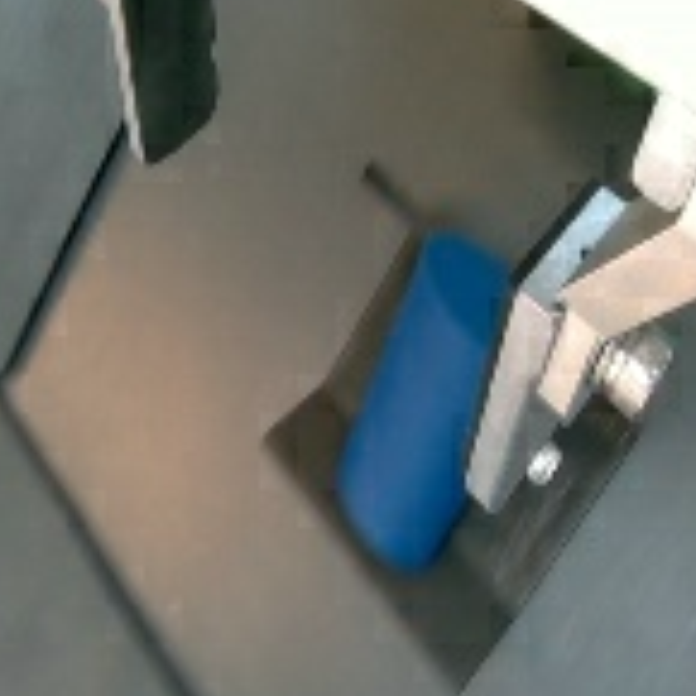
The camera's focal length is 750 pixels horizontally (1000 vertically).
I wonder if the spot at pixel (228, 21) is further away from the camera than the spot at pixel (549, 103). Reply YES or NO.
YES
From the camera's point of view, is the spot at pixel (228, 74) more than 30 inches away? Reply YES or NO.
NO
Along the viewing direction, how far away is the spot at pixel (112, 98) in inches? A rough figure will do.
16 inches
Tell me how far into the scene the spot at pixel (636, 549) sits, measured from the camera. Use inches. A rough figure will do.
12 inches
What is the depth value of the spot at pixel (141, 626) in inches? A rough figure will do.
16 inches
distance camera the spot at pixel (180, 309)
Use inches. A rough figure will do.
16 inches
